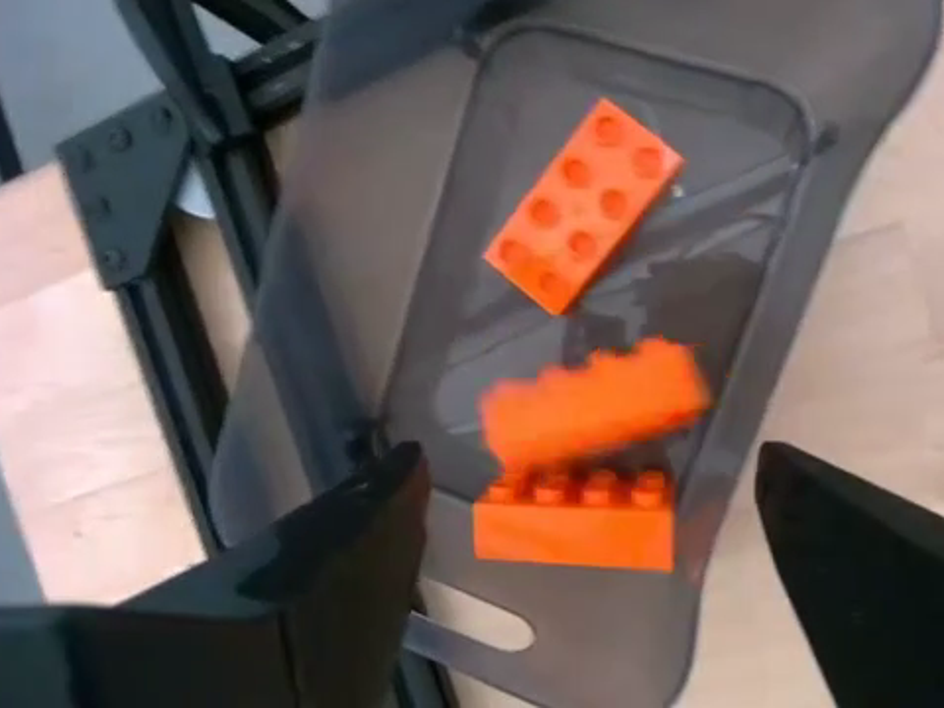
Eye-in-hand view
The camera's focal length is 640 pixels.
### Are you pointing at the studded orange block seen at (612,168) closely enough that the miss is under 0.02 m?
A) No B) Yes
A)

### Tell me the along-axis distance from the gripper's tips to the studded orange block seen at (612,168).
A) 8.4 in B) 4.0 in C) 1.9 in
B)

